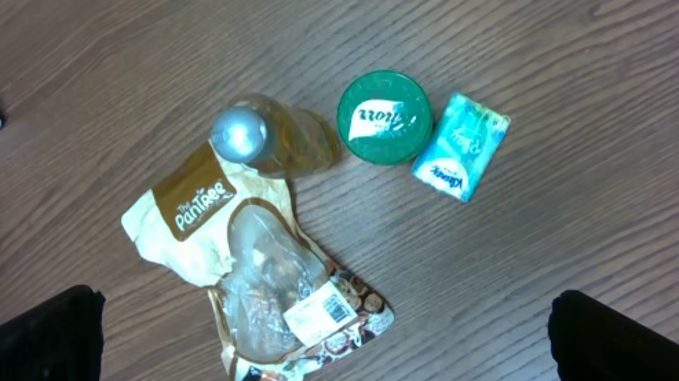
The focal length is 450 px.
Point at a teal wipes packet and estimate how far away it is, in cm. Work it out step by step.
Pixel: (453, 161)
Edges: (437, 189), (483, 106)
Size in the image = √((483 − 437)² + (189 − 106)²) = 95 px
Actual size ≈ 7.4 cm
Distance from the camera = focal length × actual size ÷ size in the image = 450 × 7.4 ÷ 95 = 35.1 cm
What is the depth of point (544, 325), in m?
0.363
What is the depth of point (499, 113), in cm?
37.1
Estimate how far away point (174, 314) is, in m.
0.422
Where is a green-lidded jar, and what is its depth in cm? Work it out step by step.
Pixel: (386, 117)
Edges: (384, 70), (384, 164)
Size in the image = 164 − 70 = 94 px
Actual size ≈ 6.3 cm
Distance from the camera = focal length × actual size ÷ size in the image = 450 × 6.3 ÷ 94 = 30.2 cm
